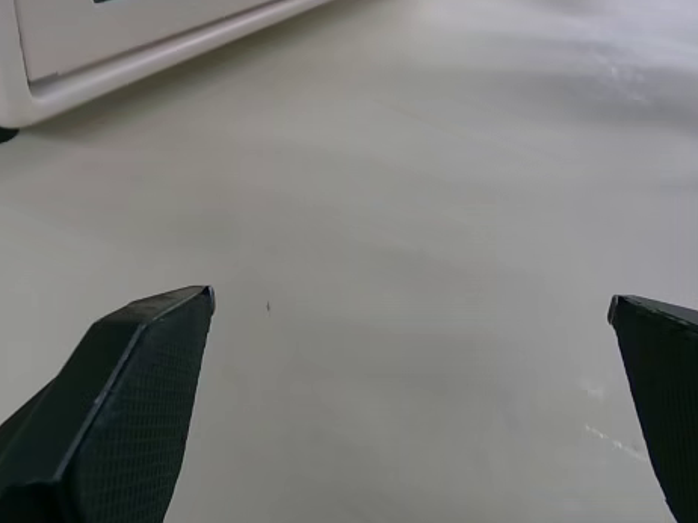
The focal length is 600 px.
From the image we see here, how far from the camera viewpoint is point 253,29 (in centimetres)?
25.6

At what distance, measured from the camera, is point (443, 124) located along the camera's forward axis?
10.19 inches

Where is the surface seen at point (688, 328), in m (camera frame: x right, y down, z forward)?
(0.046, 0.009, 0.079)

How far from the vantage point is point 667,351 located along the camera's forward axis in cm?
8.3

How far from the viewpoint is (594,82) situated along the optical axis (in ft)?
1.046

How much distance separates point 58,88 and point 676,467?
0.196m

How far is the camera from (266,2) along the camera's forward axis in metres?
0.263

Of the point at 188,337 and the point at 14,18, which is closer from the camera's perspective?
the point at 188,337

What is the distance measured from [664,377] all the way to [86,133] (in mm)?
199

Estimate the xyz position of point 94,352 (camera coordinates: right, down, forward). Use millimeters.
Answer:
(-30, 11, 71)

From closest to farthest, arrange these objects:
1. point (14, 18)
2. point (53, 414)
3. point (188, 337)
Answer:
1. point (53, 414)
2. point (188, 337)
3. point (14, 18)

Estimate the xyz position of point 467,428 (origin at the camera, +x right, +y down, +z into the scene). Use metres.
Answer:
(0.030, 0.043, 0.150)

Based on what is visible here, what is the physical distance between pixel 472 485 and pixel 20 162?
17.1cm

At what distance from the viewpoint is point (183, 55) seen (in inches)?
8.94

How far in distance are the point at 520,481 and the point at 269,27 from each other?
0.791 ft

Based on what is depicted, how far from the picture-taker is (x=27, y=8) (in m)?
0.171

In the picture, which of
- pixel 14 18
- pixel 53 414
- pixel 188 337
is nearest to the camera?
pixel 53 414

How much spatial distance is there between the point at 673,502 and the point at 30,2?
19.4cm

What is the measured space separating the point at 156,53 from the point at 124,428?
0.182m

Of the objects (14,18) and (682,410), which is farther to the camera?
(14,18)

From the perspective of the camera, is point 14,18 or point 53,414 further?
point 14,18

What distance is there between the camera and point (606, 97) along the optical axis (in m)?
0.309

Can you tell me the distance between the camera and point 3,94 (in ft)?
0.581
